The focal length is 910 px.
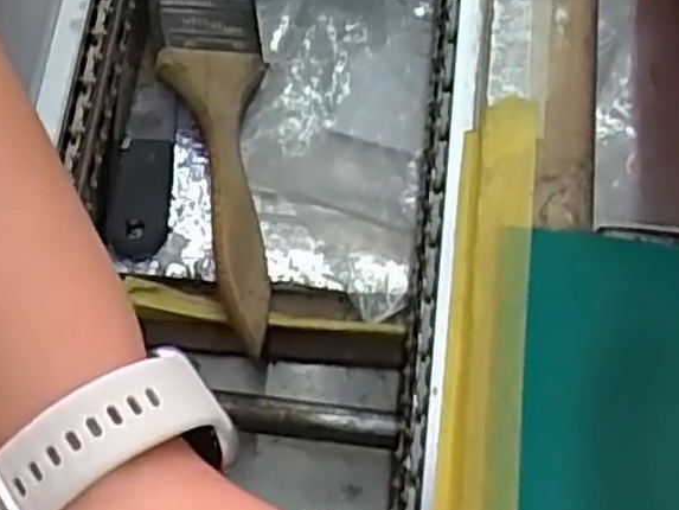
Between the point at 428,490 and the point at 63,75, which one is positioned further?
the point at 63,75

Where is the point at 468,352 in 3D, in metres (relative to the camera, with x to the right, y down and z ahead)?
(0.039, 0.030, 0.280)

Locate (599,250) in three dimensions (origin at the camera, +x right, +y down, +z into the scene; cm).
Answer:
(8.1, -0.1, 28.8)

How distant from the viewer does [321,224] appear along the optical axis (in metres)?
0.384

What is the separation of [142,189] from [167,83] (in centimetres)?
4.6

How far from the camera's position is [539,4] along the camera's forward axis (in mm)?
315

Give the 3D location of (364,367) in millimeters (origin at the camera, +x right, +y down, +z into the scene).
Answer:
(11, 48, 389)

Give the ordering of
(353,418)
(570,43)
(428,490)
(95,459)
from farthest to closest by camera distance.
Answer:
(353,418) > (570,43) > (428,490) > (95,459)

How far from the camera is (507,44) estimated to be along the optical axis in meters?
0.309

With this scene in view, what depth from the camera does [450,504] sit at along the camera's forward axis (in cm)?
27.0

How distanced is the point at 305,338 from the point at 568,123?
14.2 centimetres

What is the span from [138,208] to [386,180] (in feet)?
0.344

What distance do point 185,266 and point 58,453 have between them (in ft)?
0.605

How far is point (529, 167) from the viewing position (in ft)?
0.965

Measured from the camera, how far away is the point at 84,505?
19.5 cm

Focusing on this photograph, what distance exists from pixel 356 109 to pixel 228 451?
20.2cm

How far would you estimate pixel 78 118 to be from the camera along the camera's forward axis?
310mm

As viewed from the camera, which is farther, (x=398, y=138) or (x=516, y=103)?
(x=398, y=138)

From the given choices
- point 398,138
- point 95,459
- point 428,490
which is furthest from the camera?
point 398,138

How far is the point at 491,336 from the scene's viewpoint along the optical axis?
27.8cm

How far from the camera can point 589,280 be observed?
284 millimetres

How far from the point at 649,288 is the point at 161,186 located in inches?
7.82

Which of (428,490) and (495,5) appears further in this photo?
(495,5)
